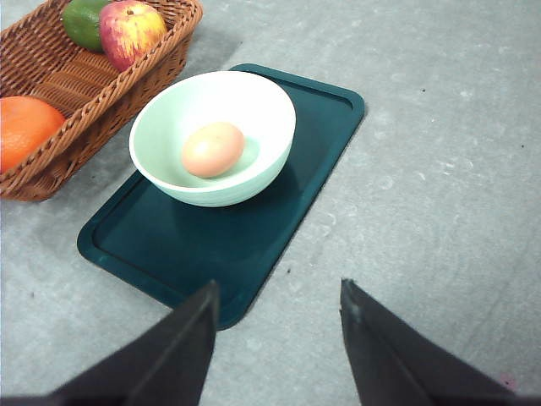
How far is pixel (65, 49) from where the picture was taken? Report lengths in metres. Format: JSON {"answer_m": 0.467}
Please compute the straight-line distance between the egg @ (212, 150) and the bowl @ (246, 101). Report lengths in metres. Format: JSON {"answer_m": 0.057}
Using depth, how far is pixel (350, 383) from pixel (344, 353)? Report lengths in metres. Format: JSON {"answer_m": 0.018}
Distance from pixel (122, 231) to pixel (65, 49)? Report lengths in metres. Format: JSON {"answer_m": 0.282}
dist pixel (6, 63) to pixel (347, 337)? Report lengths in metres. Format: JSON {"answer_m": 0.472}
